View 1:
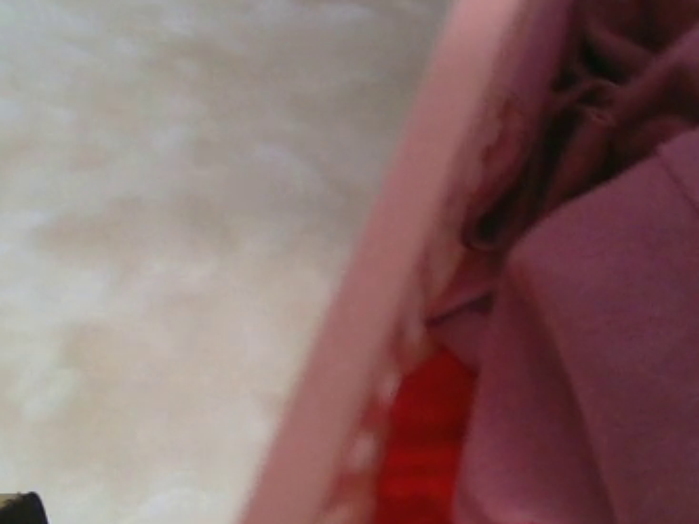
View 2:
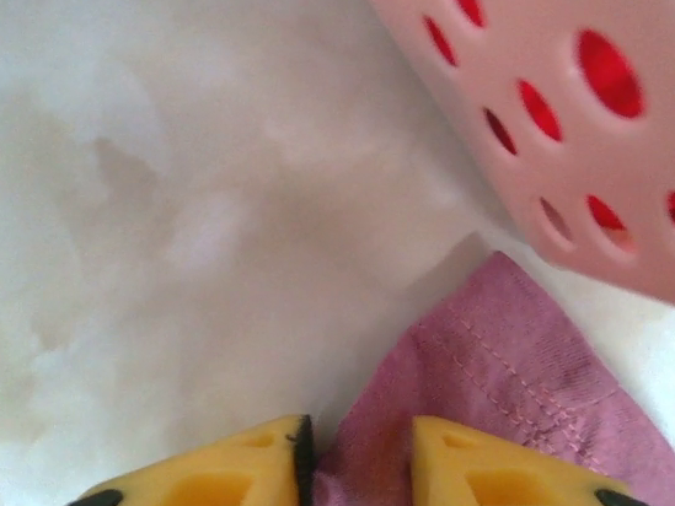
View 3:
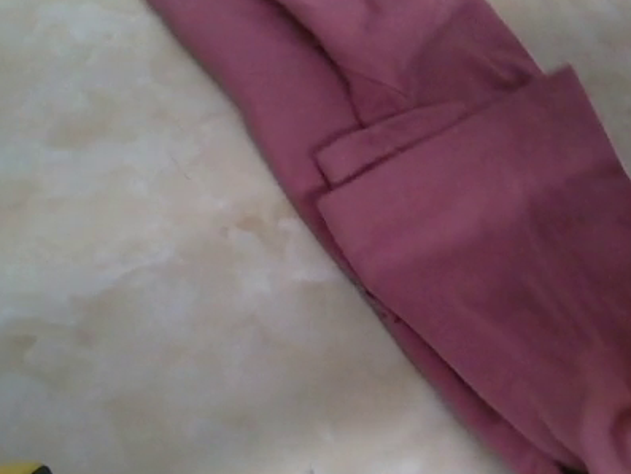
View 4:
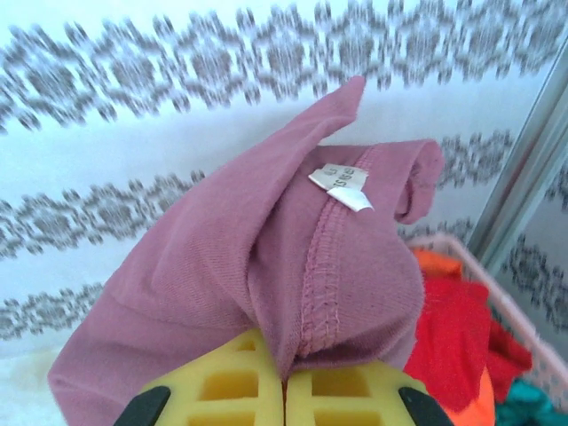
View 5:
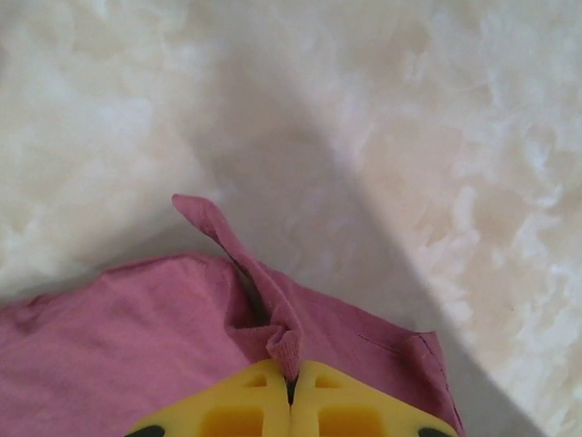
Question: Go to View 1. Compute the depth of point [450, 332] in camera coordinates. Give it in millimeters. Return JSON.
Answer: {"estimate_mm": 194}

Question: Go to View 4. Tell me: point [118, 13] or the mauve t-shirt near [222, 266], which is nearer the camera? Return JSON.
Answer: {"estimate": "mauve t-shirt near [222, 266]"}

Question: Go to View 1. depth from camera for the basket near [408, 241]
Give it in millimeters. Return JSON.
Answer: {"estimate_mm": 129}

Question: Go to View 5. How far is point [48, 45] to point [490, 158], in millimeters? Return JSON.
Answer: {"estimate_mm": 221}

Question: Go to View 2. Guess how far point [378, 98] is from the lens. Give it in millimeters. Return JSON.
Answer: {"estimate_mm": 90}

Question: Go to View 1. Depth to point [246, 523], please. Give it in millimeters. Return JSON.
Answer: {"estimate_mm": 118}

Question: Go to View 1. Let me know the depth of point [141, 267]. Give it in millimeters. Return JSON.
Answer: {"estimate_mm": 214}

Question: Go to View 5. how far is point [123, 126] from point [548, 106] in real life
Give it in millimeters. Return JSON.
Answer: {"estimate_mm": 229}

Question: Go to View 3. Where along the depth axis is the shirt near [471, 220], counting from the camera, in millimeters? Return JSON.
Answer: {"estimate_mm": 280}

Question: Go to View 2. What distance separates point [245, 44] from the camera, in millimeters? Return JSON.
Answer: {"estimate_mm": 90}

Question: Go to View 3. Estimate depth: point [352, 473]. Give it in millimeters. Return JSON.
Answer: {"estimate_mm": 228}

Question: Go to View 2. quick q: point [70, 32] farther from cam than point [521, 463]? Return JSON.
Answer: {"estimate": true}

